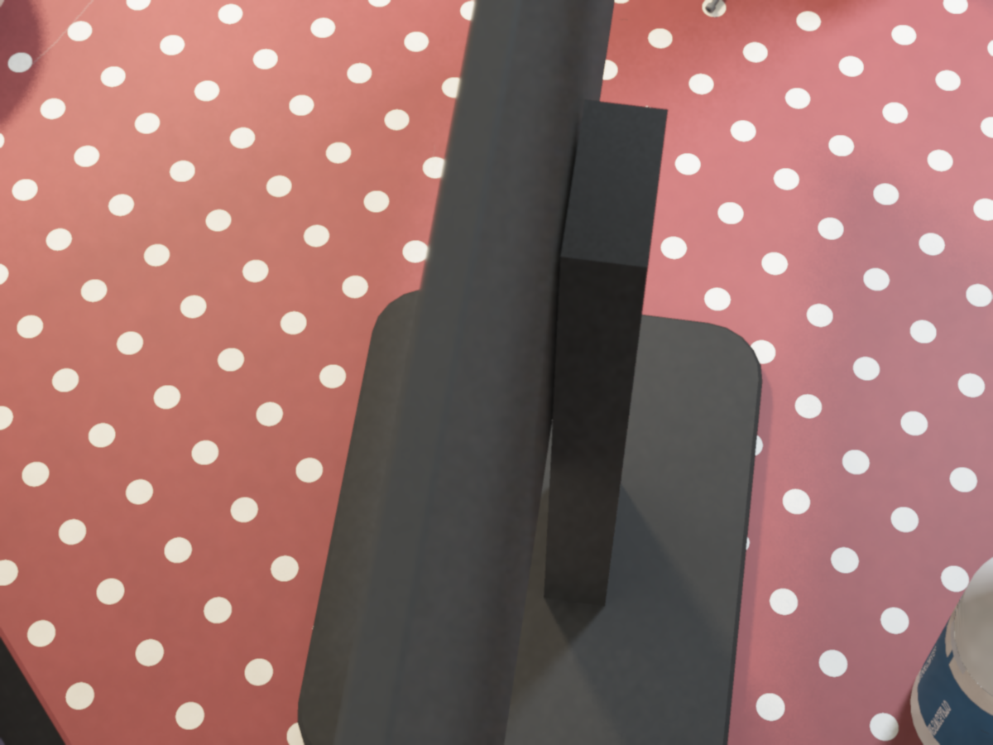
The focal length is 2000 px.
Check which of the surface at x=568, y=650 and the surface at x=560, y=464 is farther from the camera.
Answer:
the surface at x=568, y=650
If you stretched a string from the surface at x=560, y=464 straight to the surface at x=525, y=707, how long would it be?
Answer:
5.4 inches
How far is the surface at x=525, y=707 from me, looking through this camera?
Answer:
31.1 inches
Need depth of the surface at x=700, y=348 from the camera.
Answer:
34.0 inches
